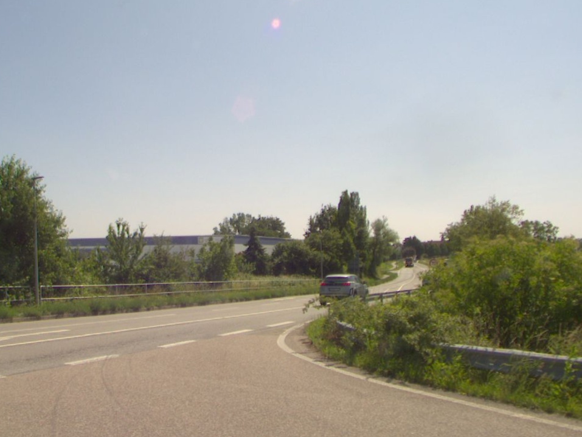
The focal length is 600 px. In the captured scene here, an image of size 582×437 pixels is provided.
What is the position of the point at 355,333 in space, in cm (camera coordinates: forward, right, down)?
(1166, 118, 210)

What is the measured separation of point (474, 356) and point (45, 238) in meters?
23.8

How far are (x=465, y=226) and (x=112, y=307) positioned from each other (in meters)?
51.9

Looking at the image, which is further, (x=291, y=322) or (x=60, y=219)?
(x=60, y=219)

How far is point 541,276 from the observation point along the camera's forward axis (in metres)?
14.3

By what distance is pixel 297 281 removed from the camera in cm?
6339

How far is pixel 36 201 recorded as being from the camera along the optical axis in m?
26.5

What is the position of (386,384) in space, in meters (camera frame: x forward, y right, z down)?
(8.50, 1.29, 2.21)

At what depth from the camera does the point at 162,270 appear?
38642 mm

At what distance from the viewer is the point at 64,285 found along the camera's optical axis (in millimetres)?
29561

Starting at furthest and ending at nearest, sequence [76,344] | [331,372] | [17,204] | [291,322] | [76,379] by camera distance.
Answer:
1. [17,204]
2. [291,322]
3. [76,344]
4. [331,372]
5. [76,379]

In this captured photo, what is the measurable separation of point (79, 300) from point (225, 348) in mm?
18998

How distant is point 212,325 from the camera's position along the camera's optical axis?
18.5 meters

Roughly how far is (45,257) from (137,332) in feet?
46.5

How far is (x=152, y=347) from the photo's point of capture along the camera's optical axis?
40.8 ft

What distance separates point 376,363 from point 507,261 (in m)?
6.72

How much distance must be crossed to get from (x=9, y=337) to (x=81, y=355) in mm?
4635

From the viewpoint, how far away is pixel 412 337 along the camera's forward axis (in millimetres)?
8949

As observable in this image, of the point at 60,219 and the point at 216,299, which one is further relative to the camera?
the point at 216,299

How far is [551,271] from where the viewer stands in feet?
45.9

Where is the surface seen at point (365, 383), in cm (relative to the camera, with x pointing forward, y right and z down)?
(858, 103, 222)

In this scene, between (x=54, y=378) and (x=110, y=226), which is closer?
(x=54, y=378)

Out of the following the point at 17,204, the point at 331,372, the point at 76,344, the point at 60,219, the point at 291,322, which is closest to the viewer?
the point at 331,372
